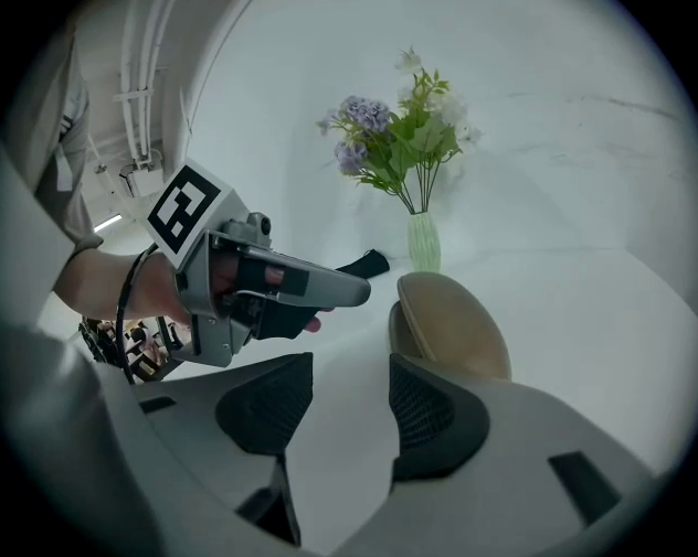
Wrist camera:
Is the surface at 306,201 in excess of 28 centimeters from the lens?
yes
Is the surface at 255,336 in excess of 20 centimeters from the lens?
no
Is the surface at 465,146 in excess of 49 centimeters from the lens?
no
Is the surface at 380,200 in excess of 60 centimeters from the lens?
no
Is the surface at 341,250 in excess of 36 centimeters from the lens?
yes
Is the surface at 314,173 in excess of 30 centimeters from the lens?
yes
